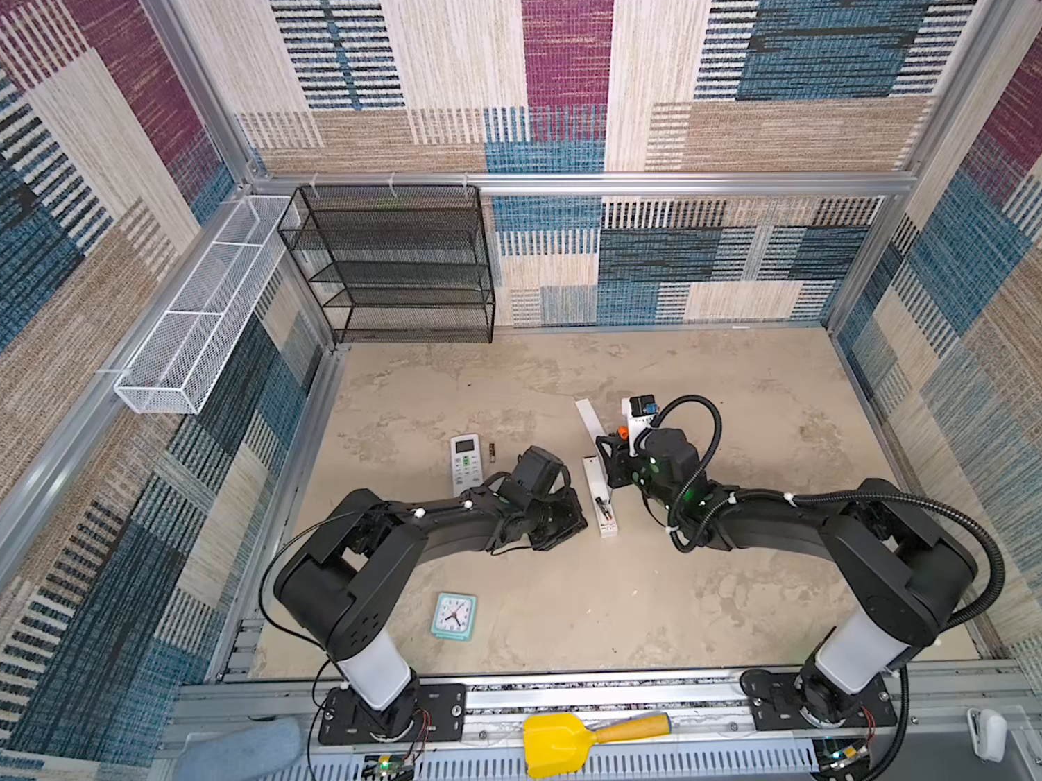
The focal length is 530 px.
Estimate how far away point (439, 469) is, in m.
1.003
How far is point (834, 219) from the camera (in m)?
1.081
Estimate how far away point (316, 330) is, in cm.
121.4
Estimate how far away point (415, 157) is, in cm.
94.6
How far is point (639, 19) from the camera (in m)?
0.785
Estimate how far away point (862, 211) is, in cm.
106.8
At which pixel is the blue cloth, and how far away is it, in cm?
(243, 751), 68.5 cm
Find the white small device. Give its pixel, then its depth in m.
(988, 730), 0.704 m
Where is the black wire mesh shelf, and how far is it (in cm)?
(385, 263), 112.9 cm
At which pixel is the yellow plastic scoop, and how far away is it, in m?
(556, 745), 0.712 m
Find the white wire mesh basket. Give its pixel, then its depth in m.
(173, 373), 0.709 m
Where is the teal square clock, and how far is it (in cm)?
(454, 613), 81.6 cm
